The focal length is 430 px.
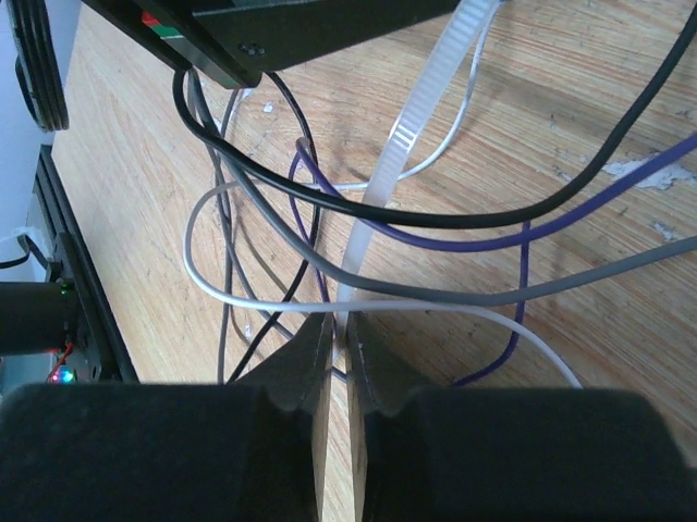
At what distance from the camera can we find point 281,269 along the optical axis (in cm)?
19.0

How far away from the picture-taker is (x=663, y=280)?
0.093m

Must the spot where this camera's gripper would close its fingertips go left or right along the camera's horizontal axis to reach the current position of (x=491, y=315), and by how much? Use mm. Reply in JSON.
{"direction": "right", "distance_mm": 44}

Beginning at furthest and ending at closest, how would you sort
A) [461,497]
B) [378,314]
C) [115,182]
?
1. [115,182]
2. [378,314]
3. [461,497]

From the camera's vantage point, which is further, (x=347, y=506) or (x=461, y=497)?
(x=347, y=506)

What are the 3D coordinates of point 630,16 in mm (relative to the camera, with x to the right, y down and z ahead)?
(66, -59, 101)

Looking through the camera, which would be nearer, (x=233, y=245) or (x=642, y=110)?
(x=642, y=110)

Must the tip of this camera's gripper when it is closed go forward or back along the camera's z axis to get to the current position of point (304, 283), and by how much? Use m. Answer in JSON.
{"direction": "forward", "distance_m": 0.030}

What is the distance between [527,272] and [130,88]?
356 mm

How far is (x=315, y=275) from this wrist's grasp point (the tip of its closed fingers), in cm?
3.1

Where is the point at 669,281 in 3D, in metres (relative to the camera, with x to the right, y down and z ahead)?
(0.069, 0.004, 0.092)

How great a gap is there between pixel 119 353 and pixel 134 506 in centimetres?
33.5

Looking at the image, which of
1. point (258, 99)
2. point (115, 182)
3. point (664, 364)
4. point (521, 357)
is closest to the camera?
point (664, 364)

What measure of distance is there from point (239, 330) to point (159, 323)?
3.72 inches

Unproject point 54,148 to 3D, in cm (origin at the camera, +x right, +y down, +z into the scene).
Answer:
(-36.8, -14.3, 52.6)

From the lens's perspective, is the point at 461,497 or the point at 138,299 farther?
the point at 138,299

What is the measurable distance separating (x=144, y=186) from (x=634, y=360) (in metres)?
0.313

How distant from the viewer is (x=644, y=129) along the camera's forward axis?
97mm

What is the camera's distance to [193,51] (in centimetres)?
9.6

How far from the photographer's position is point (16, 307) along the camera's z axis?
0.344 metres

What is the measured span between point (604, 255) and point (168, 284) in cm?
24.5

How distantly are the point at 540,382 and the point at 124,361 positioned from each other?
30.0 centimetres

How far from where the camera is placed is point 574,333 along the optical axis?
0.105 metres

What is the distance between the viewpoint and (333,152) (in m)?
0.171

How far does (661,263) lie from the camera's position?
0.307 ft

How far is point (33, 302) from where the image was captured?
1.156 ft

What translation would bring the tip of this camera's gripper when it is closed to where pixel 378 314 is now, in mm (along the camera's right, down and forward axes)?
(15, 0, 1)
